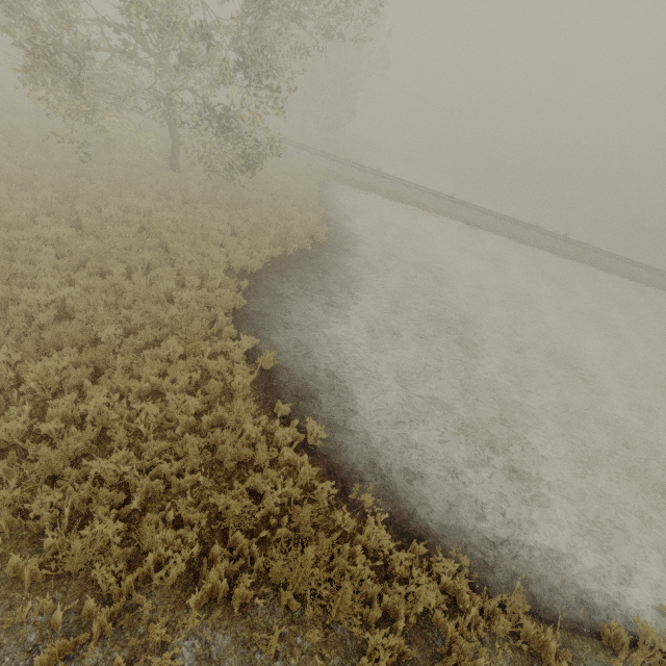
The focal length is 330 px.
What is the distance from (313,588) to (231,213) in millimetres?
12891

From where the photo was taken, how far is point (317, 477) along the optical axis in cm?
632

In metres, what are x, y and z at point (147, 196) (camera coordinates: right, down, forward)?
(-7.11, -5.24, 12.74)

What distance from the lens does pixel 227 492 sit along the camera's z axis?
522 cm

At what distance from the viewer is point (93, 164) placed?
44.9ft

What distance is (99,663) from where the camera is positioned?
3.67 meters

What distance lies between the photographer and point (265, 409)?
283 inches

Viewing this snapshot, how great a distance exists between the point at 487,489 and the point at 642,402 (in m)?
10.6

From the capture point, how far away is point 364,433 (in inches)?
299

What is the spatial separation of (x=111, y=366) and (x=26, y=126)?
1514 centimetres

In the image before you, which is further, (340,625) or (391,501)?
(391,501)

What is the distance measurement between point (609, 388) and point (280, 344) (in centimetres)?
1329

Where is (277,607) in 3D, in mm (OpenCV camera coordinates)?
(-765, 3767, 4574)

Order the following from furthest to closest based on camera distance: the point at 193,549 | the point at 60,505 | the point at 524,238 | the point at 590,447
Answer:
the point at 524,238 > the point at 590,447 > the point at 60,505 > the point at 193,549

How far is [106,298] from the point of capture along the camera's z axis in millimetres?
7664

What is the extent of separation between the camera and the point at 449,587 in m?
5.36

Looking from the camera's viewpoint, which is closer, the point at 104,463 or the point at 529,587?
the point at 104,463

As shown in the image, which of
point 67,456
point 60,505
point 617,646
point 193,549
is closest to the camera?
point 193,549

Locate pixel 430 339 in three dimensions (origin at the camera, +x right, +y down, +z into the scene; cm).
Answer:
(345, 24, 1182)

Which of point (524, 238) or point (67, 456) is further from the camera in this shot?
point (524, 238)

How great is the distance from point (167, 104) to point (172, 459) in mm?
13641

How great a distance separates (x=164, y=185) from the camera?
13484mm
